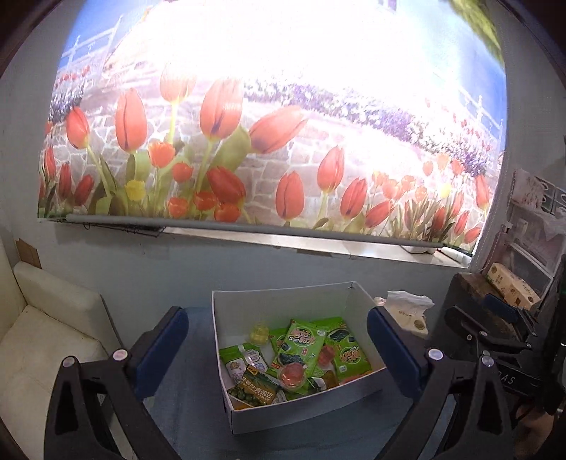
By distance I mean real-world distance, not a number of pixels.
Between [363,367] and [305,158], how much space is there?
421 millimetres

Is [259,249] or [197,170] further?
[259,249]

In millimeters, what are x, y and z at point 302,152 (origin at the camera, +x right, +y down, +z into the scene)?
(44, -178, 393)

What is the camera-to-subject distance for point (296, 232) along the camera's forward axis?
0.467 m

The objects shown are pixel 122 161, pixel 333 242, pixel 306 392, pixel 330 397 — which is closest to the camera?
pixel 330 397

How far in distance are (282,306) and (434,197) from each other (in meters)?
0.497

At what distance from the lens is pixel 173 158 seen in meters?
0.364

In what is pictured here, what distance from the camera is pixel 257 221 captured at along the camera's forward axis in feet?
1.470

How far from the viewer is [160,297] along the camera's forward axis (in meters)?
0.544

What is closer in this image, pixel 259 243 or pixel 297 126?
pixel 297 126

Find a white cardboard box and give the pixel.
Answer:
(283,304)

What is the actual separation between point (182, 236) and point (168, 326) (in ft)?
1.421

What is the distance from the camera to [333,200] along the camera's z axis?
1.480 feet

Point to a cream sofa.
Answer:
(46, 336)

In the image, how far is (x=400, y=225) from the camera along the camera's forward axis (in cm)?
50.9

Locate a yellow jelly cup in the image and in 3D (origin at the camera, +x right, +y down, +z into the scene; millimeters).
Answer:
(260, 333), at (-36, 170, 389)

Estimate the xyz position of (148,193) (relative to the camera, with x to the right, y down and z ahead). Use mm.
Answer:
(-272, -105, 384)

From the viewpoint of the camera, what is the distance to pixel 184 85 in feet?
0.975

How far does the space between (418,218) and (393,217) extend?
9.2 cm

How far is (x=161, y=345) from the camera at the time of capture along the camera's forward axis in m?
0.076
